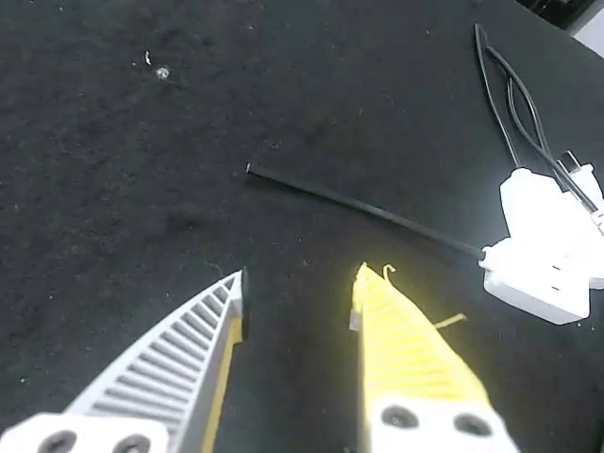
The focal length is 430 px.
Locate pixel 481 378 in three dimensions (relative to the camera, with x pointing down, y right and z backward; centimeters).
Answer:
(7.4, 8.9, -20.2)

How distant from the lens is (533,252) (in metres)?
0.226

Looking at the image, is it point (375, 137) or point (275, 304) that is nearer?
point (275, 304)

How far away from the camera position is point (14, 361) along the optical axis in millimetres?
151

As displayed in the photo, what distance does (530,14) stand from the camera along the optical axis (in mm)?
360

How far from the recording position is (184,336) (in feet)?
0.321

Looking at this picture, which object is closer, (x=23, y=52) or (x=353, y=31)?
(x=23, y=52)

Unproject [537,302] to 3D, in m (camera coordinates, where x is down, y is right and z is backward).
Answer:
(0.041, 0.123, -0.216)

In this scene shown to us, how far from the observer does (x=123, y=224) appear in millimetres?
184

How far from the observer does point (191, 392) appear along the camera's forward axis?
8.3 centimetres

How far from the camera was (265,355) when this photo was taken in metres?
0.178

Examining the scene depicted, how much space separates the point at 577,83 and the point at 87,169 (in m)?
0.353

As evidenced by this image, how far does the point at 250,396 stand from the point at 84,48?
185 millimetres

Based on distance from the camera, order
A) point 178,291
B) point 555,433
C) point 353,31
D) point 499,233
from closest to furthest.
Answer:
point 178,291, point 555,433, point 499,233, point 353,31

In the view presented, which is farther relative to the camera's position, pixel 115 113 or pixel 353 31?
pixel 353 31

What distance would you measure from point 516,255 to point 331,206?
3.82 inches

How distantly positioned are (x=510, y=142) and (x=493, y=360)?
143mm

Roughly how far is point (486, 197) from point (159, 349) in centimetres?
21.9

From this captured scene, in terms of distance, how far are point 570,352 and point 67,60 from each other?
0.964 feet

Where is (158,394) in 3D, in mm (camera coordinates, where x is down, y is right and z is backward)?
(33, -25, -82)

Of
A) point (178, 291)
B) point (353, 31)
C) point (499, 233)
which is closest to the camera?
point (178, 291)

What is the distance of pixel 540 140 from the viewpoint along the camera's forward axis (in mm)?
282

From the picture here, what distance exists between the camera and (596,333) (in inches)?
9.17
